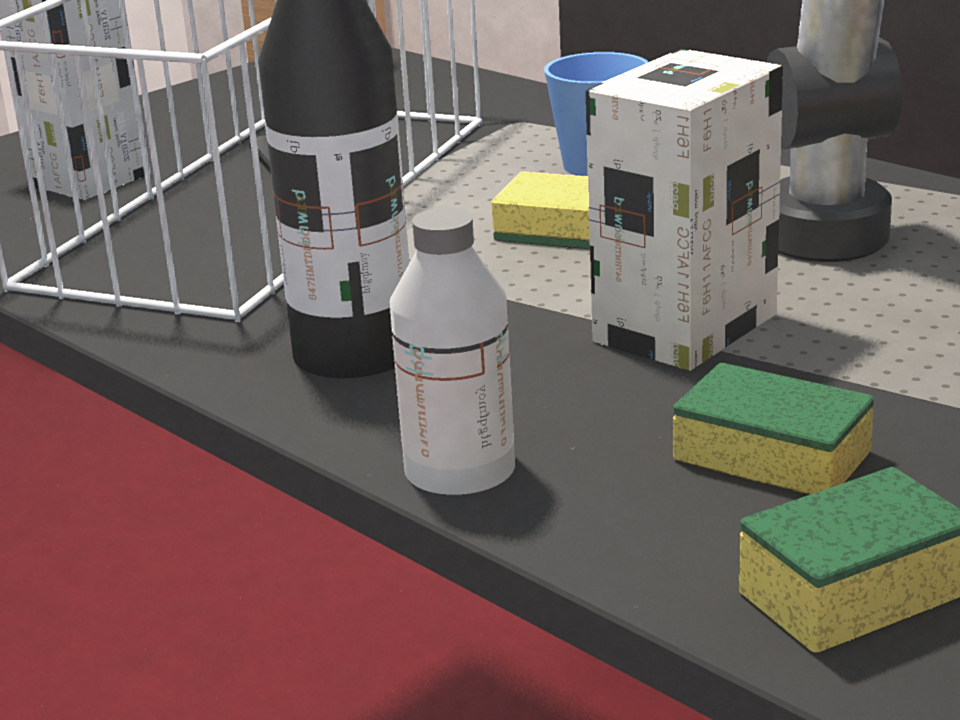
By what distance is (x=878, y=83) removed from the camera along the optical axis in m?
1.058

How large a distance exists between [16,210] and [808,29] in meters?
0.617

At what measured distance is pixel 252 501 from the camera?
2697 millimetres

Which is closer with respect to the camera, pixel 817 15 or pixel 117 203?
pixel 817 15

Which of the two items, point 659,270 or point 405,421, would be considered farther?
point 659,270

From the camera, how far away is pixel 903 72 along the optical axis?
1621 mm

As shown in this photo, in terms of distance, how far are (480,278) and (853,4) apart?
0.353m

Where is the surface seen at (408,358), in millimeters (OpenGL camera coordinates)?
(-36, 1, -831)

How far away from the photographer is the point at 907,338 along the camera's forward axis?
0.989 meters

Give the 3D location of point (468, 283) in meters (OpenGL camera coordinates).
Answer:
(-0.006, 0.038, -0.817)

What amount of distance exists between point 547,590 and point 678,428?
13.2 centimetres

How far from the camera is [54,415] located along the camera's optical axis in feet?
9.881

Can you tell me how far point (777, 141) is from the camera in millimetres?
976

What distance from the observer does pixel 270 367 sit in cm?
100.3

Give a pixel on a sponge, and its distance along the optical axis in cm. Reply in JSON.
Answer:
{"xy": [851, 558], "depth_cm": 71.1}

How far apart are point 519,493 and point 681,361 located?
0.164 metres

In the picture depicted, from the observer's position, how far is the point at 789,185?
1.132 metres

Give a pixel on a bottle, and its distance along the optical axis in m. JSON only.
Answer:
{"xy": [452, 361], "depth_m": 0.822}

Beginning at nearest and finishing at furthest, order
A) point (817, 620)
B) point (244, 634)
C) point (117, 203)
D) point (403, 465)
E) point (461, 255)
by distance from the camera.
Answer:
point (817, 620) → point (461, 255) → point (403, 465) → point (117, 203) → point (244, 634)
